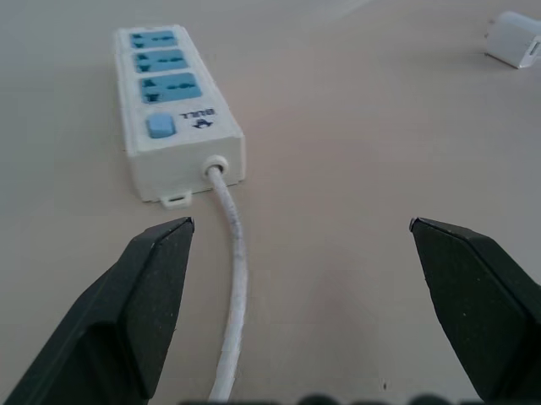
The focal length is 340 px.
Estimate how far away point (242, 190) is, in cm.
19.1
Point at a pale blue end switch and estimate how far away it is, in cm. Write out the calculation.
Pixel: (161, 122)
Endpoints: (148, 127), (173, 122)
Apparent span = √((173 - 148)² + (127 - 122)²) = 25 px
Physical span ≈ 1.2 cm
Distance = focal length · physical span / apparent span = 340 · 1.2 / 25 = 16.3 cm
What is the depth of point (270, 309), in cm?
13.6
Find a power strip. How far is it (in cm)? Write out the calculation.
Pixel: (183, 131)
Endpoints: (123, 121), (229, 109)
Apparent span = √((229 - 123)² + (121 - 109)²) = 107 px
Physical span ≈ 5.5 cm
Distance = focal length · physical span / apparent span = 340 · 5.5 / 107 = 17.5 cm
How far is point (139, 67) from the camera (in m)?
0.211
